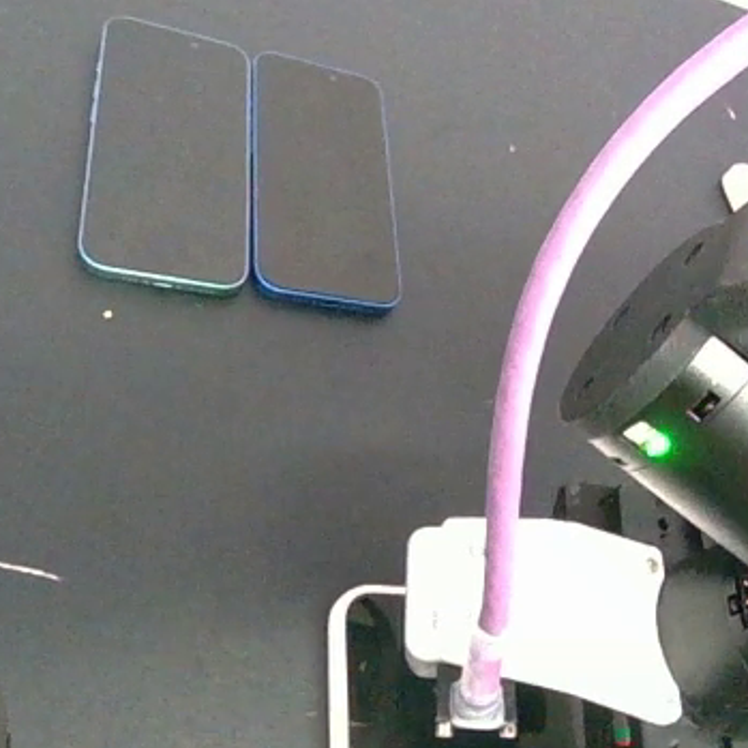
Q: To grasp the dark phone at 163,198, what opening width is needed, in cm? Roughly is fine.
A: 7
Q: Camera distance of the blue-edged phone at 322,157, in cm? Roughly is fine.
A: 42
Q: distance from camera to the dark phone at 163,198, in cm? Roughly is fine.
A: 37
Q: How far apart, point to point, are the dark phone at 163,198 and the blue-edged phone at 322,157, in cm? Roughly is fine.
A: 9
